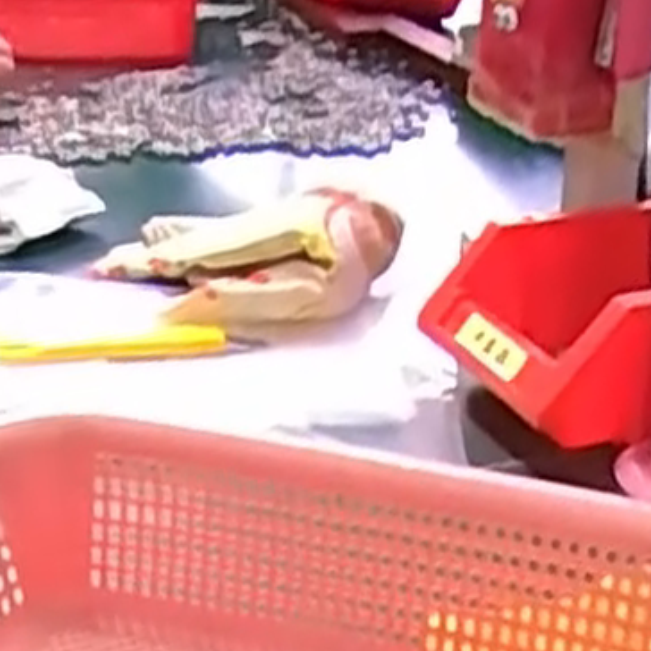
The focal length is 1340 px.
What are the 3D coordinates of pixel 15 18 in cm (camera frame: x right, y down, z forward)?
(-31.0, -30.5, 138.2)

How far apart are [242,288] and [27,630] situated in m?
0.275

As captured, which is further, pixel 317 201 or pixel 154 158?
pixel 154 158

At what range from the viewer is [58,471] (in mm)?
455

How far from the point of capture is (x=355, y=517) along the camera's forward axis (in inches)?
17.55

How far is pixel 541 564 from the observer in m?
0.428

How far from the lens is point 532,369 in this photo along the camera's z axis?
62.2 cm

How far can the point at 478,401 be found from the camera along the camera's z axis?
0.696 m

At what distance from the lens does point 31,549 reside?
46.4 centimetres

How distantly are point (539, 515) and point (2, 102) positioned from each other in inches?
31.36

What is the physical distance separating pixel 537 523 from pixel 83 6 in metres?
1.056

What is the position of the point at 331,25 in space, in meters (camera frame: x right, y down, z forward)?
(0.007, -0.329, 1.514)

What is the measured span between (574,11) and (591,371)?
0.188m

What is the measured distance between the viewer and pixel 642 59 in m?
0.654

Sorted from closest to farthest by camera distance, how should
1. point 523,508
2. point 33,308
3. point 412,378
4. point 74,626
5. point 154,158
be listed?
1. point 523,508
2. point 74,626
3. point 412,378
4. point 33,308
5. point 154,158

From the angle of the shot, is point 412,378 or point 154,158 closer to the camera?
point 412,378

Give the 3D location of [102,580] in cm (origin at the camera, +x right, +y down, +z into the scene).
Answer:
(-8.0, 9.1, 47.6)

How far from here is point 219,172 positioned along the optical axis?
1.098 metres

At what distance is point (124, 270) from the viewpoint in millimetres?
785

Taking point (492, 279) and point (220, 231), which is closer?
point (492, 279)

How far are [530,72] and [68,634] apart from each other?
0.382m

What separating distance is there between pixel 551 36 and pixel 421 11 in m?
0.951

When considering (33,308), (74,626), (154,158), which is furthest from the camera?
(154,158)
